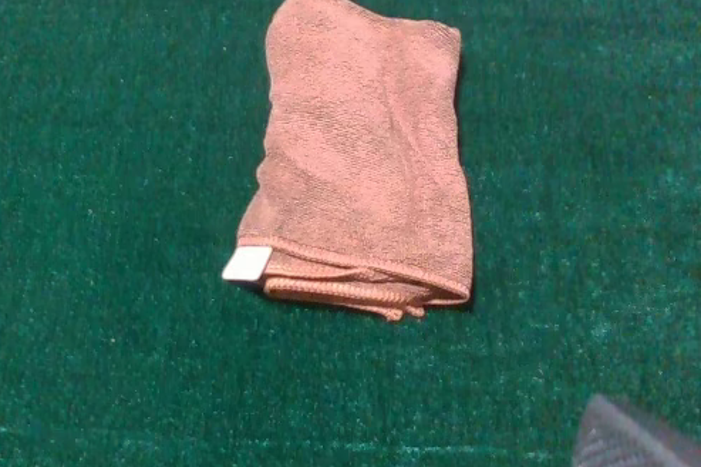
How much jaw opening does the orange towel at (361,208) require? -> ~10.4 centimetres
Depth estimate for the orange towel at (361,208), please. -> ~43.4 centimetres
